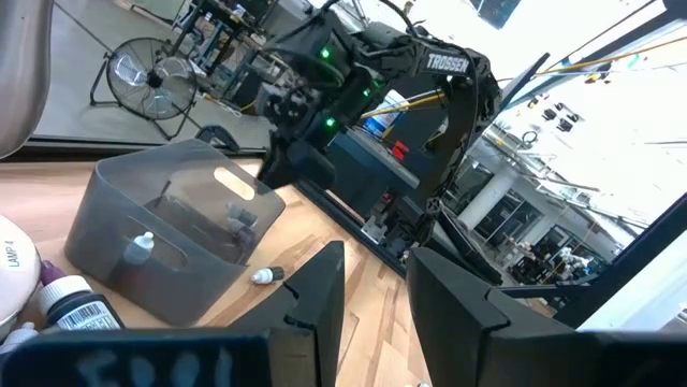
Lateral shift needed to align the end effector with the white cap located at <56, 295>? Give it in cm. 17.4 centimeters to the left.
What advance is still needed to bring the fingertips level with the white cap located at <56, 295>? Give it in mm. 67 millimeters.
